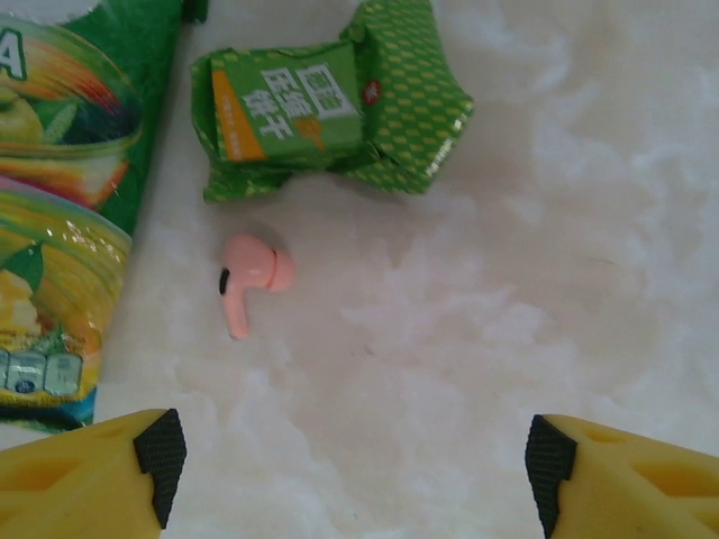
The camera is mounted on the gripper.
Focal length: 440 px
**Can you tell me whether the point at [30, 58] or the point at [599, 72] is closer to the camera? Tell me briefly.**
The point at [30, 58], it seems.

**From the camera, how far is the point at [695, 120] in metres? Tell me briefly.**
0.158 m or so.

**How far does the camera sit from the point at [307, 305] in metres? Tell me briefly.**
I'd estimate 0.145 m.

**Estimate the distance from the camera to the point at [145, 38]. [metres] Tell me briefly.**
Roughly 0.122 m from the viewpoint.

